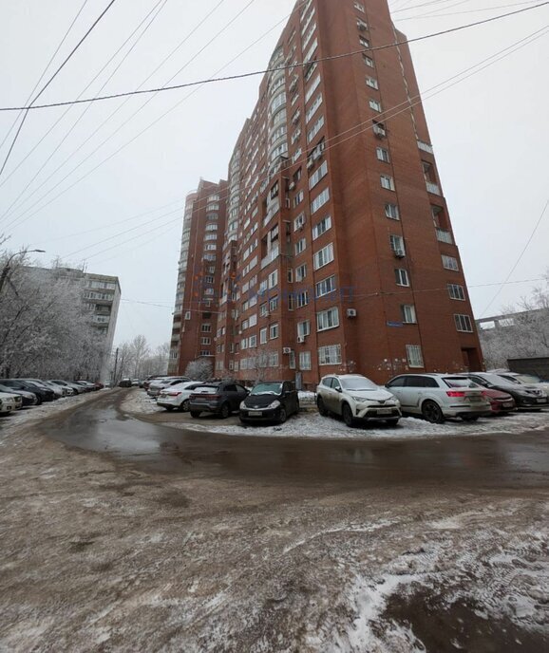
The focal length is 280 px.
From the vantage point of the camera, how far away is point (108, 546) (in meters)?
2.53

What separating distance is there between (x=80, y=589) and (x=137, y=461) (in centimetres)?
401

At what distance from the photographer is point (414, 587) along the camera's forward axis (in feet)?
6.27

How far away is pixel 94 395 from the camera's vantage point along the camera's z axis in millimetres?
30422

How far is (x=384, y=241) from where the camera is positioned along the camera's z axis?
20922 millimetres

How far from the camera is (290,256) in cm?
2977

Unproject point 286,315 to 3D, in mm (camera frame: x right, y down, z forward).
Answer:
(1206, -1109, 28250)

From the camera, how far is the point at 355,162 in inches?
925

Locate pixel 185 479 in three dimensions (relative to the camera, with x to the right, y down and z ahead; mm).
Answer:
(-1429, 2468, 4477)

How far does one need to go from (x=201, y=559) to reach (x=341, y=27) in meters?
41.3

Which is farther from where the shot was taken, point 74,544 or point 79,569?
point 74,544

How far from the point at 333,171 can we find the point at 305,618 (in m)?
28.3

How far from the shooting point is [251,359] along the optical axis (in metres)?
31.6

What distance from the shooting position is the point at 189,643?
4.86 feet

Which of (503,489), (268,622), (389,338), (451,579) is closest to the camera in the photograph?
(268,622)

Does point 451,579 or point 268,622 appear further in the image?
point 451,579

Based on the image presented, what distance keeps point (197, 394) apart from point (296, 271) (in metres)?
18.9

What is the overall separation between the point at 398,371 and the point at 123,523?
18.4 meters

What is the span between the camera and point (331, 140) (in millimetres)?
25141

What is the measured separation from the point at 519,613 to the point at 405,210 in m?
25.6

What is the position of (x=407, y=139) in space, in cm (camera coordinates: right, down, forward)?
(1217, -1714, 2555)

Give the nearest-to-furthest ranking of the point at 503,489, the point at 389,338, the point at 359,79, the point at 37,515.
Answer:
1. the point at 37,515
2. the point at 503,489
3. the point at 389,338
4. the point at 359,79

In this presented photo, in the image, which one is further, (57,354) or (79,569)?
(57,354)
